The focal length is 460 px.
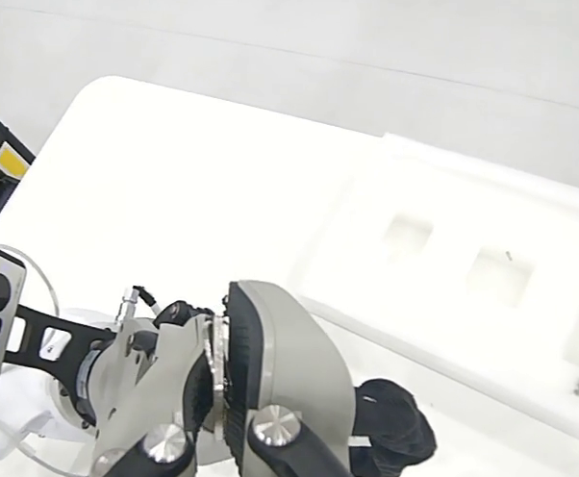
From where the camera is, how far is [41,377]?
11.16 inches

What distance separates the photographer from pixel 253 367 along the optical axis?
0.101 m

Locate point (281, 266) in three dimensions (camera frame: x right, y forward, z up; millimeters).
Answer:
(-12, 518, -32)

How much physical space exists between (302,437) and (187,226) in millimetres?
501

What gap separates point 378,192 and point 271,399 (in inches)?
17.17

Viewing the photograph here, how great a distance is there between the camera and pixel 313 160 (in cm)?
57.6

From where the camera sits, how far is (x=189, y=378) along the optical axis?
0.100m

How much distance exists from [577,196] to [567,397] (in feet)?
0.660

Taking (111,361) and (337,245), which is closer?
(111,361)

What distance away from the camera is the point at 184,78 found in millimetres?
1653

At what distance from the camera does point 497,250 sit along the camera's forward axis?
46.6 centimetres

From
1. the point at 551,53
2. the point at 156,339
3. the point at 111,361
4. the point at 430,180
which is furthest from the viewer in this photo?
the point at 551,53

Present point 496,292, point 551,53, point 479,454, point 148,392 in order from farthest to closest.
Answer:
point 551,53 → point 496,292 → point 479,454 → point 148,392

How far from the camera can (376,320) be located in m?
0.440

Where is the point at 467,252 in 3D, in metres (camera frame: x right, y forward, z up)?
(0.171, 0.469, -0.015)

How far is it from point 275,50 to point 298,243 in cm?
127.1

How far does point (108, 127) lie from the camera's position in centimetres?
66.0

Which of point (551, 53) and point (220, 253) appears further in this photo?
point (551, 53)

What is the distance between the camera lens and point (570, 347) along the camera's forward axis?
41.4cm

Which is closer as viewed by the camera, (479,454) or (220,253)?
(479,454)

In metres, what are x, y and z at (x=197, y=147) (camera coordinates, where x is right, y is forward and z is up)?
(-0.123, 0.616, 0.117)

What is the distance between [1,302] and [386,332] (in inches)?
12.95

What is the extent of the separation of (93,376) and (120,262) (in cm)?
31.7
